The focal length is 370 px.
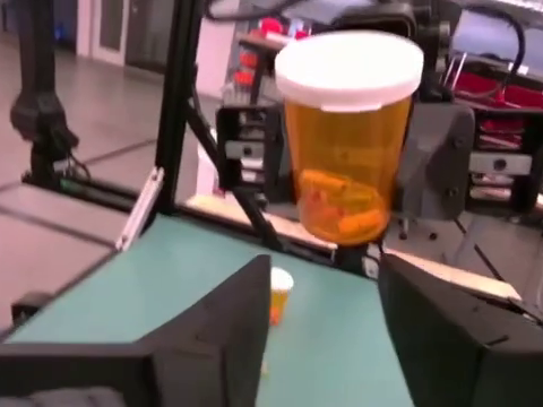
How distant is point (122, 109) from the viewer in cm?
450.3

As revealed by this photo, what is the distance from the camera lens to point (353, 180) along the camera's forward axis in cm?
12.0

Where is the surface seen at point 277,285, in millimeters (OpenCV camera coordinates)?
(9, 108, 481)

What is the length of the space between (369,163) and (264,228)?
1.816 ft

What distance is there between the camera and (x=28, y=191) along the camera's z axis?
2.441 meters

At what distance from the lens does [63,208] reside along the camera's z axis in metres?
2.342

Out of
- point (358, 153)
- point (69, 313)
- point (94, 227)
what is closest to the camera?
point (358, 153)

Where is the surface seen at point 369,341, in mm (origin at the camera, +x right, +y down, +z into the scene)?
(137, 193, 502)

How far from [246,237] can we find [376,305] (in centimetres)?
26.1

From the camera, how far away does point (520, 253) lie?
3.360 metres

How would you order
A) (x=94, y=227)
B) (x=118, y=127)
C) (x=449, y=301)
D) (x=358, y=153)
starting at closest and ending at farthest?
(x=449, y=301), (x=358, y=153), (x=94, y=227), (x=118, y=127)

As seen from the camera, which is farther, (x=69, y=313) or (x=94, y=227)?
(x=94, y=227)

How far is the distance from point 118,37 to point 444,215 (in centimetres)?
573.6

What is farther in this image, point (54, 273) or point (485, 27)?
point (485, 27)

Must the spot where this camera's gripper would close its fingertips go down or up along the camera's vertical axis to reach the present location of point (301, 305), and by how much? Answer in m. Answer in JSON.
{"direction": "down", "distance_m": 0.134}

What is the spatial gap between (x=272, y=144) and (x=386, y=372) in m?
0.384

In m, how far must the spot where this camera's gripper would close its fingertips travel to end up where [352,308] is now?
0.490

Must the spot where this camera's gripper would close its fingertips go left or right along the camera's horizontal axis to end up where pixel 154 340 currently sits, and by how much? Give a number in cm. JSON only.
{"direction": "left", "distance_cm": 3.4}

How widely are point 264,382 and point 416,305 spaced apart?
1.234ft

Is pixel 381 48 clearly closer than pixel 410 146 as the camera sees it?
Yes

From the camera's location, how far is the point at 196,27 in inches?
22.48

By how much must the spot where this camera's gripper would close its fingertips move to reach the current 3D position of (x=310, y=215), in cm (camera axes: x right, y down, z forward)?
(-0.1, -1.5, 2.8)

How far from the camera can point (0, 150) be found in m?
2.917

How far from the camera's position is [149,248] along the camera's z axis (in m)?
0.598

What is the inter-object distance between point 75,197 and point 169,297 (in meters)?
0.350

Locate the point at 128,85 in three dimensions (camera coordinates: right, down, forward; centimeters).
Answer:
(-205.3, -170.3, 535.0)

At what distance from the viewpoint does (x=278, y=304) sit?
0.489 meters
